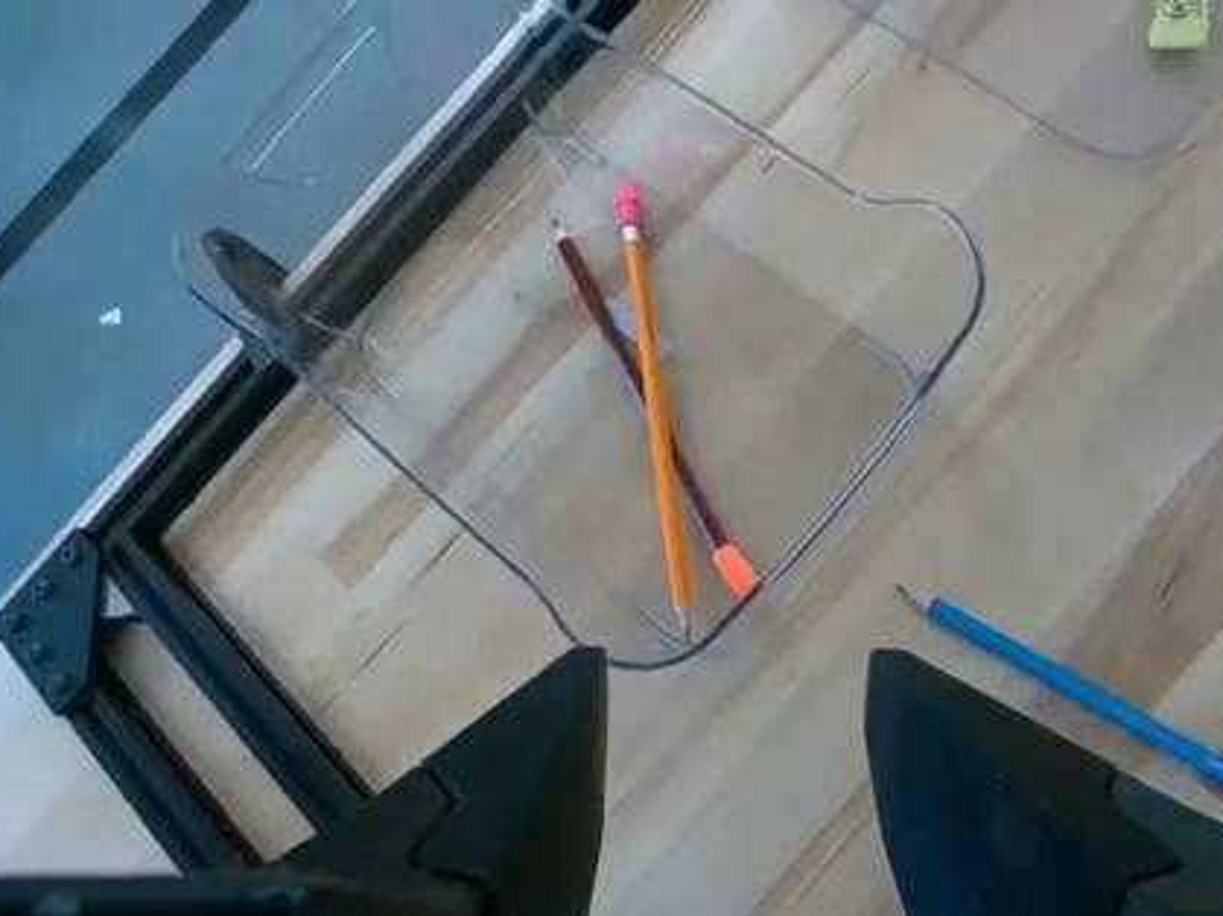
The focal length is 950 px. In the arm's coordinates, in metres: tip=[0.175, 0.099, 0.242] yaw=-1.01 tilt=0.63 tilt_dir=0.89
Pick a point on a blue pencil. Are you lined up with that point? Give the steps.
Blue pencil: at (1154, 742)
Going straight down, the gripper lands at: (856, 742)
Error right in the image ≈ 0.104 m
Error up in the image ≈ -0.002 m
Image right, in the arm's axes = (cos(yaw), sin(yaw)) = (cos(-1.01), sin(-1.01)) = (0.532, -0.847)
Image up, in the arm's axes = (-sin(yaw), cos(yaw)) = (0.847, 0.532)
Move = error right * image right + error up * image up = 0.104 * (0.532, -0.847) + (-0.002) * (0.847, 0.532) = (0.054, -0.089) m
Goal = tip + move = (0.175, 0.099) + (0.054, -0.089) = (0.229, 0.010) m
Length of the move = sqrt(0.054^2 + (-0.089)^2) = 0.104 m
Lined up (within 0.02 m)? 0.104 >= 0.02, so no
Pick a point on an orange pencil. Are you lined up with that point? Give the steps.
Orange pencil: at (661, 409)
Going straight down, the gripper lands at: (856, 742)
Error right in the image ≈ -0.072 m
Error up in the image ≈ 0.135 m
Image right, in the arm's axes = (cos(yaw), sin(yaw)) = (cos(-1.01), sin(-1.01)) = (0.532, -0.847)
Image up, in the arm's axes = (-sin(yaw), cos(yaw)) = (0.847, 0.532)
Move = error right * image right + error up * image up = -0.072 * (0.532, -0.847) + 0.135 * (0.847, 0.532) = (0.076, 0.133) m
Goal = tip + move = (0.175, 0.099) + (0.076, 0.133) = (0.251, 0.232) m
Length of the move = sqrt(0.076^2 + 0.133^2) = 0.153 m
Lined up (within 0.02 m)? 0.153 >= 0.02, so no
